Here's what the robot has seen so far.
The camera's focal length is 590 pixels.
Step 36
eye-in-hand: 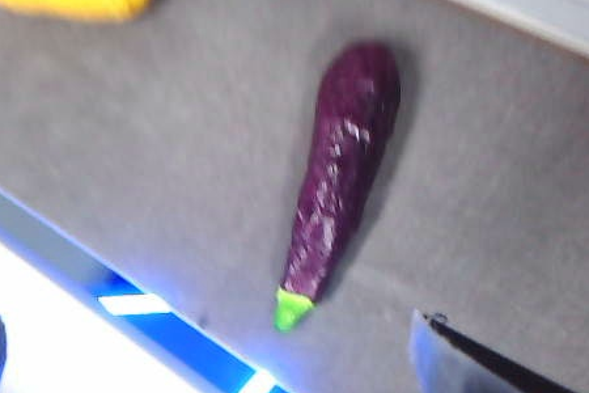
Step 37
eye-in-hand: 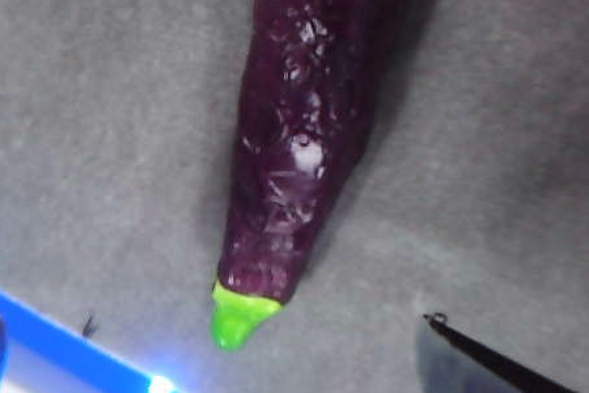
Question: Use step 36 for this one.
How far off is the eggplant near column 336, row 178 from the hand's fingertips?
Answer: approximately 19.4 cm

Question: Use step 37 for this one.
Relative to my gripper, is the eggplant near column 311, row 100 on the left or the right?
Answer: right

